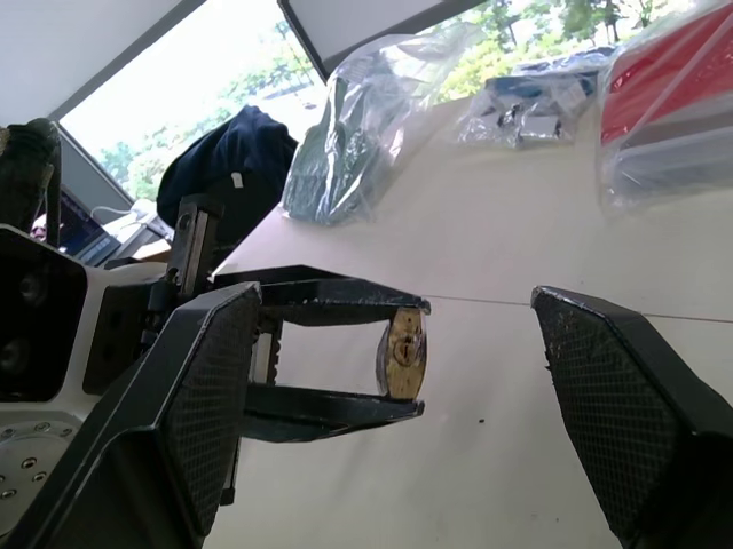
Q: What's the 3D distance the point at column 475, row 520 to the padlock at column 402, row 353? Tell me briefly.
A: Roughly 14.9 centimetres in a straight line.
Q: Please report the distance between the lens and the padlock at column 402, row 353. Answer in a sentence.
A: The depth is 12.4 centimetres.
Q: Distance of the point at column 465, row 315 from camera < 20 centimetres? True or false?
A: false
